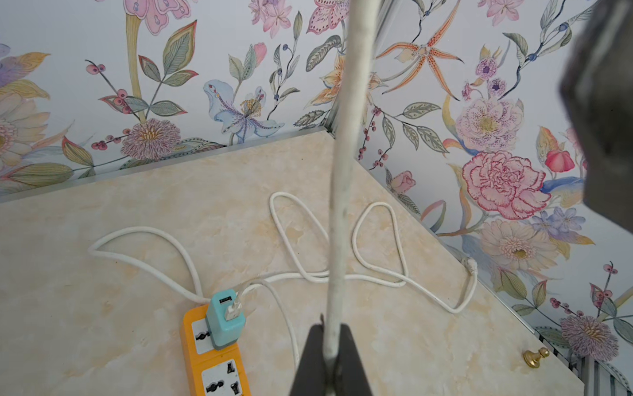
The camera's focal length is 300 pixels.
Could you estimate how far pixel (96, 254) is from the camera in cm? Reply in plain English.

The range from the camera to pixel (96, 254) is 39.1 centimeters.

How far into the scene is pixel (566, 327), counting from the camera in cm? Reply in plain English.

Measured from the camera, pixel (566, 327) is 59.4 centimeters away.

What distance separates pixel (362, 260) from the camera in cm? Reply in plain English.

By my estimate, pixel (362, 260) is 52.9 centimeters from the camera.

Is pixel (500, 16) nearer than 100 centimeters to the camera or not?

Yes

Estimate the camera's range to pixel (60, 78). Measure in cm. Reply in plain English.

Pixel (60, 78) sits 36.7 centimeters from the camera.

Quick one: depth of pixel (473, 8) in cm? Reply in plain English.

Looking through the camera, pixel (473, 8) is about 54.0 centimeters away.

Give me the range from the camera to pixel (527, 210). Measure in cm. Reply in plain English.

Pixel (527, 210) lies at roughly 58.1 centimeters from the camera.

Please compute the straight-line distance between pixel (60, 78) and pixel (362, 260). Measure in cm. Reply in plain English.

distance from pixel (60, 78) to pixel (362, 260) is roughly 48.5 centimeters

